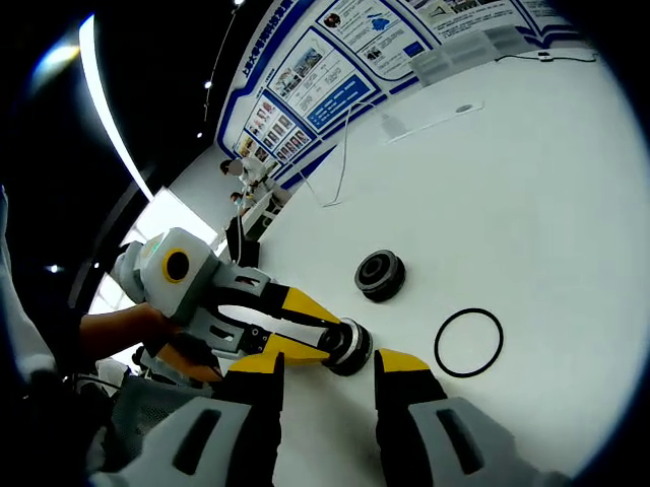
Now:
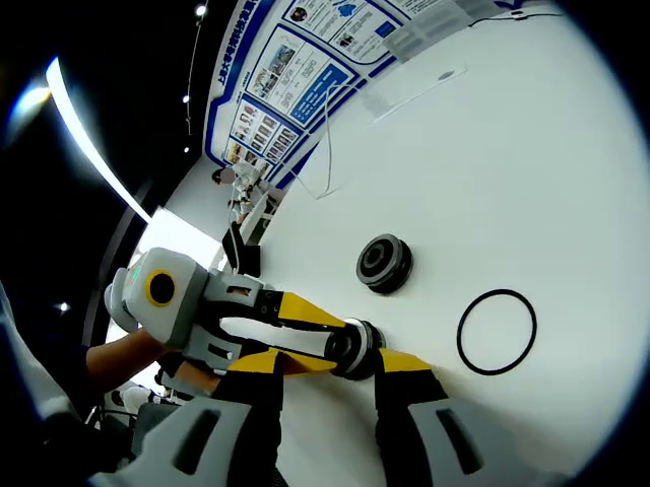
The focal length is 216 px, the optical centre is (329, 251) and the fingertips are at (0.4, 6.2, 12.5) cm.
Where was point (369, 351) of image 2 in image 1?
[358, 349]
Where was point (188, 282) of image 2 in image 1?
[201, 265]
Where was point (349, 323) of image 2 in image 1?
[343, 321]
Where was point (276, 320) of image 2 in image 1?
[279, 311]
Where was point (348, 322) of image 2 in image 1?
[343, 320]
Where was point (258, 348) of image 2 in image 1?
[260, 334]
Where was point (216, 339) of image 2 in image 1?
[219, 321]
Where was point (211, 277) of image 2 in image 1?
[222, 265]
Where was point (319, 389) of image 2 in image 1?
[305, 379]
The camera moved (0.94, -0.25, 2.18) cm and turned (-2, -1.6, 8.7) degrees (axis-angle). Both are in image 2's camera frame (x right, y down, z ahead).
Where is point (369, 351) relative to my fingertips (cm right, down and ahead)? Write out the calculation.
Same point in image 1: (358, 349)
Lens distortion: too large to triangulate
Depth by eye ~ 11.6 cm
Right of the camera ~ 2.4 cm
Down from the camera ~ 5.9 cm
Offset = (right, down, depth) - fingertips = (2.4, 5.9, 11.6) - (0.4, 6.2, 12.5) = (2.0, -0.3, -0.9) cm
Between the fingers? yes
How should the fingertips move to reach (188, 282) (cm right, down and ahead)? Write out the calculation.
Same point in image 1: (201, 265)
Lens distortion: too large to triangulate
Depth by eye ~ 13.2 cm
Right of the camera ~ -10.3 cm
Down from the camera ~ 2.2 cm
Offset = (right, down, depth) - fingertips = (-10.3, 2.2, 13.2) - (0.4, 6.2, 12.5) = (-10.7, -4.0, 0.7) cm
Between the fingers? no
